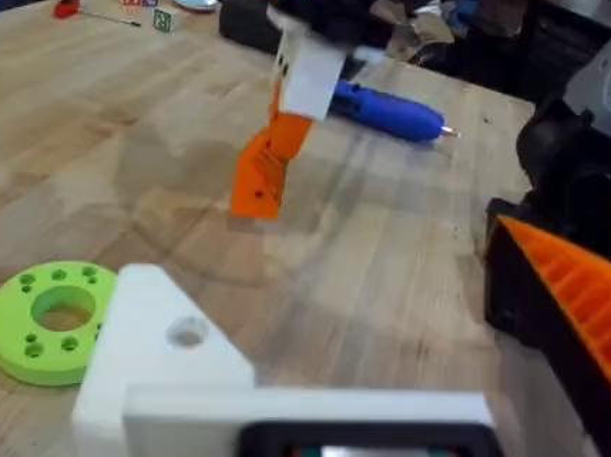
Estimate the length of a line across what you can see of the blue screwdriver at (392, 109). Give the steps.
True size: about 4.8 cm
Edge pixels: (385, 132), (397, 96)
Size in the image = sqrt((397 - 385)^2 + (132 - 96)^2) = 38 px
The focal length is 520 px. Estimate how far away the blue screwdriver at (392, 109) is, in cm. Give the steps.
Depth = focal length * true size / size in the image = 520 * 4.8 / 38 = 65.7 cm
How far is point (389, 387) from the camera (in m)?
0.351
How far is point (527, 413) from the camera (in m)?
0.357
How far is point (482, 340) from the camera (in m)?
0.404
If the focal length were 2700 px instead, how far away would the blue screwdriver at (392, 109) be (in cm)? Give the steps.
Depth = focal length * true size / size in the image = 2700 * 4.8 / 38 = 341.1 cm
